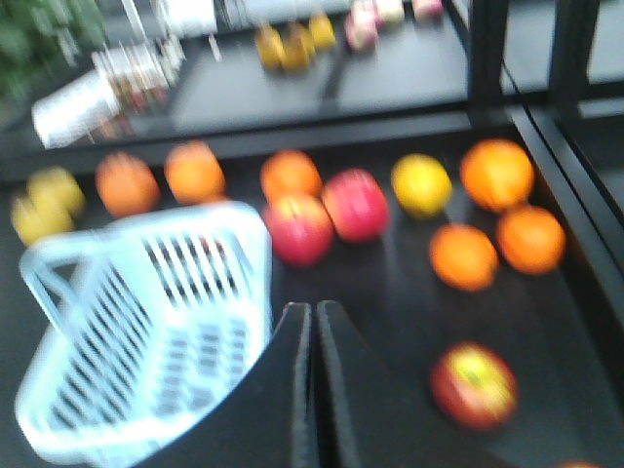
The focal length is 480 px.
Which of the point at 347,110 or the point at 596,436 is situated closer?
the point at 596,436

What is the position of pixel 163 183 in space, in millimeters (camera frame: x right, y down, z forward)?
(-280, -70, 892)

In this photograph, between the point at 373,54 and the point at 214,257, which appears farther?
the point at 373,54

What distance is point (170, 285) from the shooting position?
25.31 inches

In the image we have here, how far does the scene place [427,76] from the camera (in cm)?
111.2

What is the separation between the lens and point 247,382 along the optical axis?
3.22 inches

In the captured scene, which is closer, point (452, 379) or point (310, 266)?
point (452, 379)

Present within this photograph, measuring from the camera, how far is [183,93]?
128.5 centimetres

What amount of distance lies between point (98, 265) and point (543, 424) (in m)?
0.49

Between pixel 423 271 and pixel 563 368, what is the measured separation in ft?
0.66

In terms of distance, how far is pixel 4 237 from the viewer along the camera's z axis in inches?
36.46

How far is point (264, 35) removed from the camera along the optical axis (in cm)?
132.2

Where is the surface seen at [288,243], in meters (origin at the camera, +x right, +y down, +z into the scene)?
(-0.036, 0.029, 0.642)

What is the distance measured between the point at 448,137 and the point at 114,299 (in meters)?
0.57

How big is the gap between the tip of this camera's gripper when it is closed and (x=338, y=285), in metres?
0.56

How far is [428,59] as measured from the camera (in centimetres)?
117.9

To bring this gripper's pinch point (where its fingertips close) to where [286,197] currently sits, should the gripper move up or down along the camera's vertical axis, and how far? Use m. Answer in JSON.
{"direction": "up", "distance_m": 0.065}

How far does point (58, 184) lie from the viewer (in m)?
0.90

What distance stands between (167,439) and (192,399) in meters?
0.17

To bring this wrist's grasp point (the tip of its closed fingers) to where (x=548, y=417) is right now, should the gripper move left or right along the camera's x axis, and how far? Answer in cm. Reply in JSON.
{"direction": "right", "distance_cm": 23.6}

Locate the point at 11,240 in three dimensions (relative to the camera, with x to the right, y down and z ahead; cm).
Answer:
(-57.1, 3.5, 91.3)

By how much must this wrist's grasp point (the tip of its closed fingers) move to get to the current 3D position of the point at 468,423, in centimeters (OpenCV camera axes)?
(14.8, 16.6, 35.2)

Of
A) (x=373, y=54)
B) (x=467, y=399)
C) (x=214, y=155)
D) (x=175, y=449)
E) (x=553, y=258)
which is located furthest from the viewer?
(x=373, y=54)

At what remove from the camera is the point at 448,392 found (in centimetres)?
46.6

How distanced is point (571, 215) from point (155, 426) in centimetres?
51.7

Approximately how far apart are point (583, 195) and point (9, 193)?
3.525 ft

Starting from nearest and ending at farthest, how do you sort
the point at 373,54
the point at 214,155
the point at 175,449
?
the point at 175,449 → the point at 214,155 → the point at 373,54
